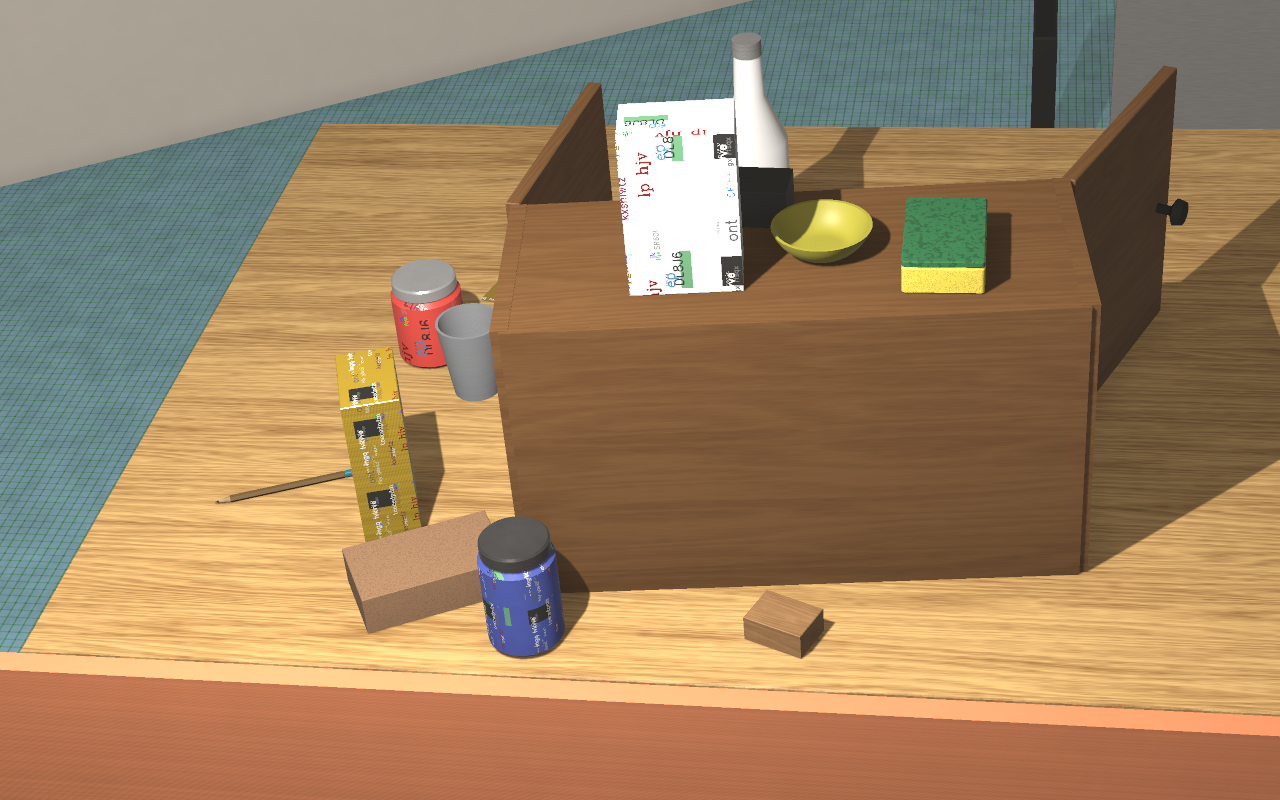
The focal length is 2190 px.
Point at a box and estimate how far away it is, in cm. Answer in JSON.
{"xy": [377, 442], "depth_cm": 201.3}
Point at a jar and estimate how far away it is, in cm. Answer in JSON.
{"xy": [520, 586], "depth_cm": 188.2}
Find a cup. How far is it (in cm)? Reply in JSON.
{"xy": [468, 350], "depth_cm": 222.1}
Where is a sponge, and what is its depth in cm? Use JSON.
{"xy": [944, 246], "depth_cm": 184.0}
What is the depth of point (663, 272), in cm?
185.9
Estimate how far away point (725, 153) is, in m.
1.790
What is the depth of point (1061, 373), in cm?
184.4
